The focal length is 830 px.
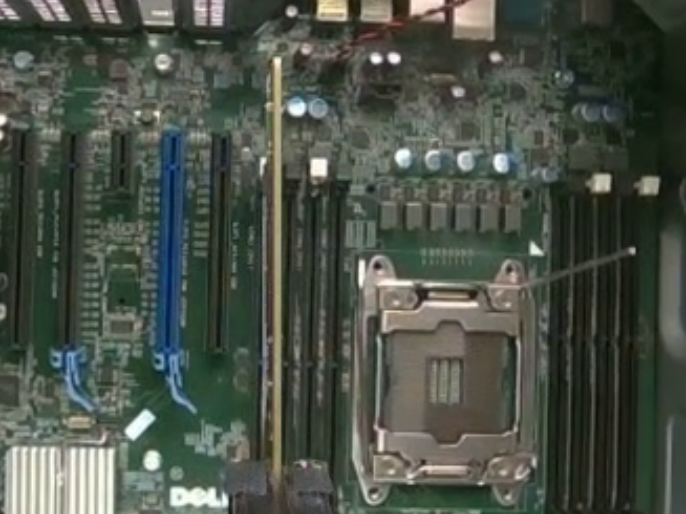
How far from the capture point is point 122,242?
0.335 metres

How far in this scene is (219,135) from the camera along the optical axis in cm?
33.4

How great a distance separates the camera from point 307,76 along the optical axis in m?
0.346

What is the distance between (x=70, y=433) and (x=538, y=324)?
20.1 cm

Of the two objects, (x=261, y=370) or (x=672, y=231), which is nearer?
(x=261, y=370)

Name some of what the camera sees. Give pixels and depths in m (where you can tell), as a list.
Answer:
- empty processor socket (445, 378): 0.356 m
- ram (277, 250)

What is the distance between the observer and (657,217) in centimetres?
37.1

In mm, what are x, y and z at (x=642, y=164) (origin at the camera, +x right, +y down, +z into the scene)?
(127, -40, 371)

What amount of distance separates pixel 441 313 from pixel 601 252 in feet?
0.240

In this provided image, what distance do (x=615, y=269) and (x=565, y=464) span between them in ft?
0.278

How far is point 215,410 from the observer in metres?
0.342

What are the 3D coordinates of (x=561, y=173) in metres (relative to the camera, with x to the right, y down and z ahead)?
(0.091, -0.036, 0.364)

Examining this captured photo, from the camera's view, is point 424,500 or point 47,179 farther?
point 424,500

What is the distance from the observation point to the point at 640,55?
0.371m

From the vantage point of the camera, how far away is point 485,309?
358 mm

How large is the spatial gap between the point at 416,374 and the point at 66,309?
147 mm

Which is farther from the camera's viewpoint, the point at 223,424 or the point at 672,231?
the point at 672,231

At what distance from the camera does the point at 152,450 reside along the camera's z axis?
338 millimetres
